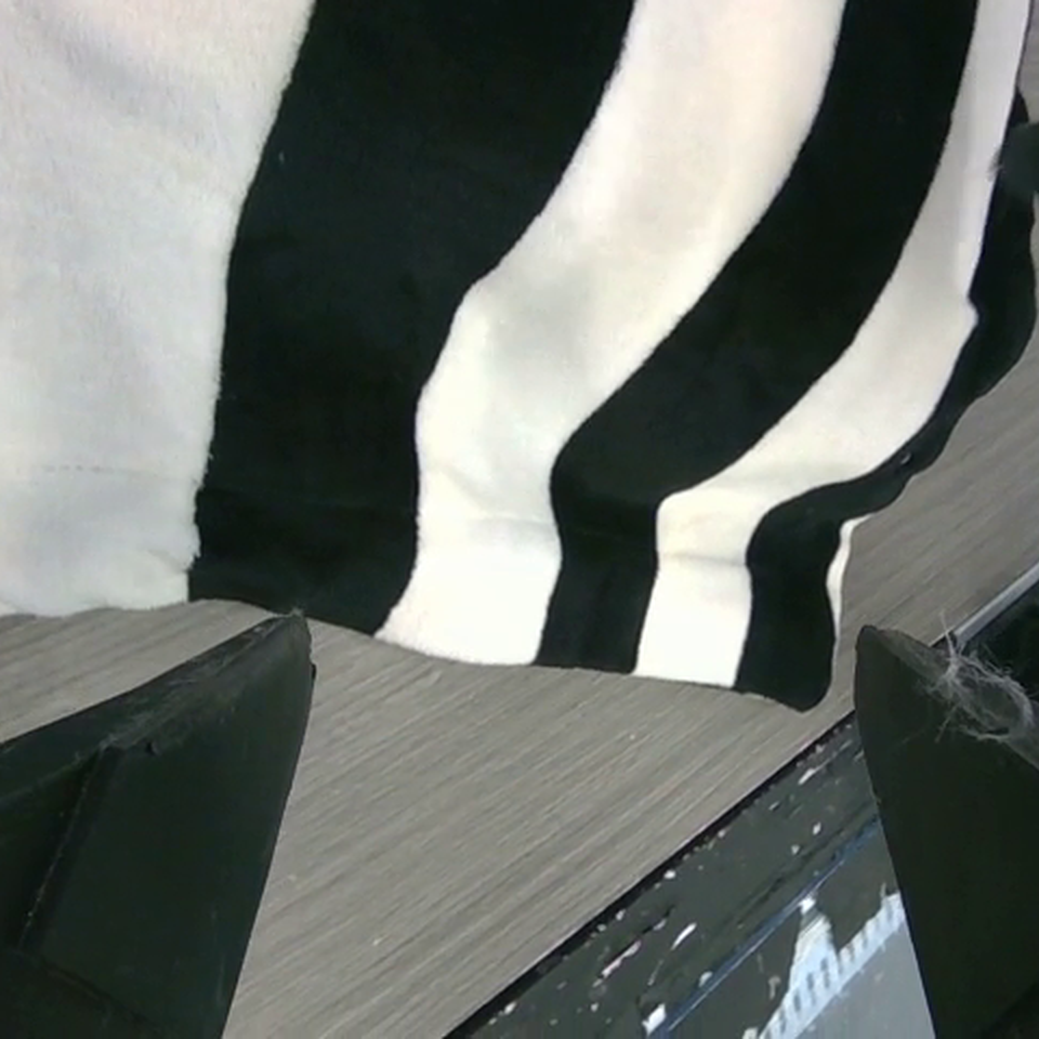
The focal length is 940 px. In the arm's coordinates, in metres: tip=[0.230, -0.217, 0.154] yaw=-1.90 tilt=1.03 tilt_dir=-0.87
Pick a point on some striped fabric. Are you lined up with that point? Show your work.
Striped fabric: pixel (438, 323)
Spot straight below the gripper: (296, 581)
Gap right in the image ≈ 0.028 m
Gap up in the image ≈ 0.064 m
Image right, in the arm's axes = (cos(yaw), sin(yaw)) = (cos(-1.90), sin(-1.90)) = (-0.323, -0.946)
Image up, in the arm's axes = (-sin(yaw), cos(yaw)) = (0.946, -0.323)
Move = gap right × image right + gap up × image up = 0.028 × (-0.323, -0.946) + 0.064 × (0.946, -0.323) = (0.052, -0.047) m
New position = tip + move = (0.230, -0.217) + (0.052, -0.047) = (0.282, -0.264) m
Distance to move = √(0.052² + (-0.047)²) = 0.070 m
Lined up (within 0.02 m)? 0.070 ≥ 0.02, so no
